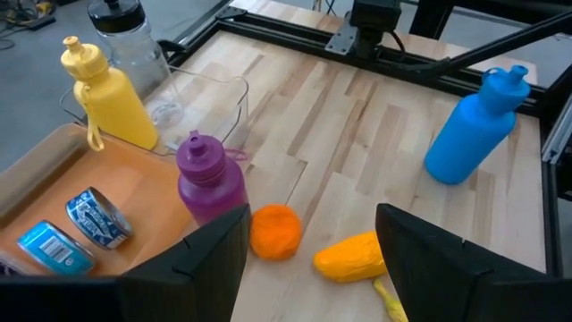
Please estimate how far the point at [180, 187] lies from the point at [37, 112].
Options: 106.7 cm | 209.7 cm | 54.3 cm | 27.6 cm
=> 209.7 cm
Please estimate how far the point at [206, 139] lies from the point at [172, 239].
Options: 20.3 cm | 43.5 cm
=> 20.3 cm
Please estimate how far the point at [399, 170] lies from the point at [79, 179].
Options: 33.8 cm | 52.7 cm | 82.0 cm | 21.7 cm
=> 52.7 cm
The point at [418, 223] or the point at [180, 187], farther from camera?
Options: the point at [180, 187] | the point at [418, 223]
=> the point at [180, 187]
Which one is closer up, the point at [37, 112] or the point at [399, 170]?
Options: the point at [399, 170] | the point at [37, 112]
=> the point at [399, 170]
